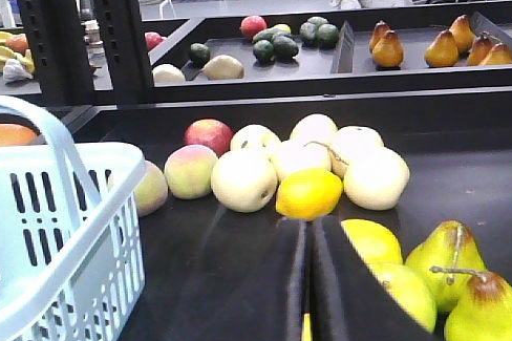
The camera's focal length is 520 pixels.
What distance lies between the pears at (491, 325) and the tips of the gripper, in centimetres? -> 32.3
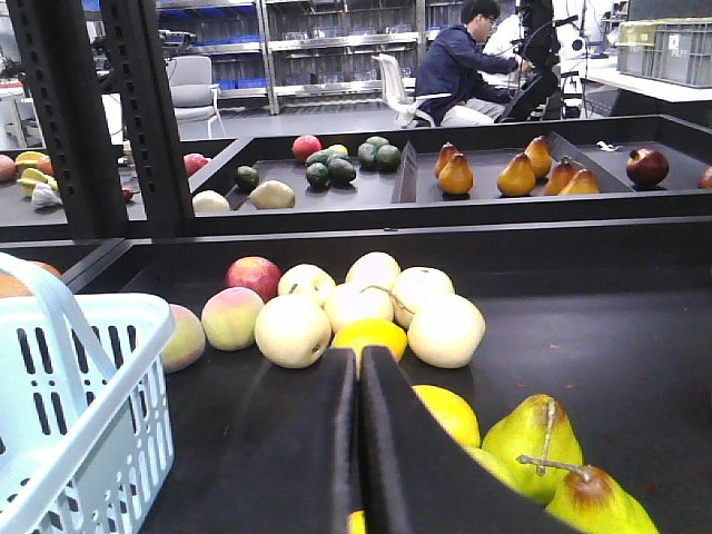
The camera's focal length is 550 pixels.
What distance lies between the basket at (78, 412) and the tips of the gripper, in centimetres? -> 26.8
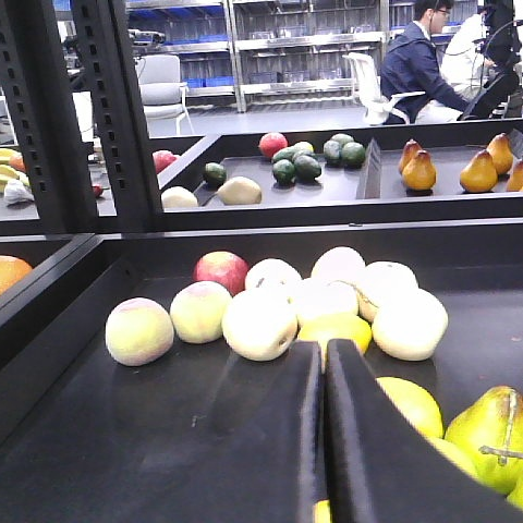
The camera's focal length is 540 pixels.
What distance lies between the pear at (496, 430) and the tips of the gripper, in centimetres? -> 32.8
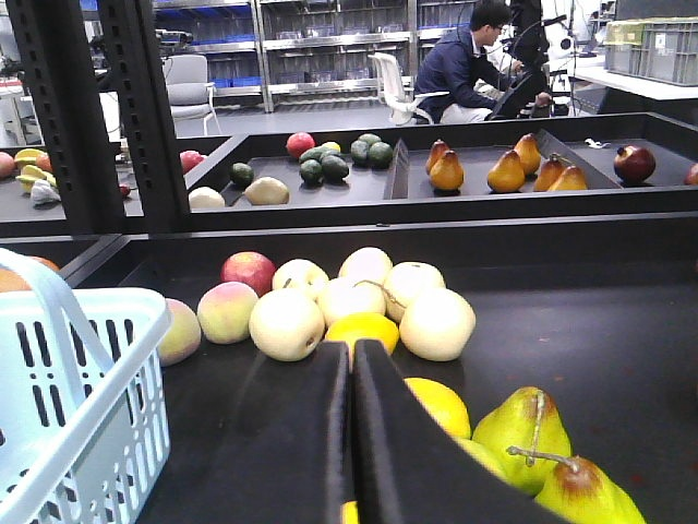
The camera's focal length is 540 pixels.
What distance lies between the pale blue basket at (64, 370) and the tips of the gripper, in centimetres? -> 26.9
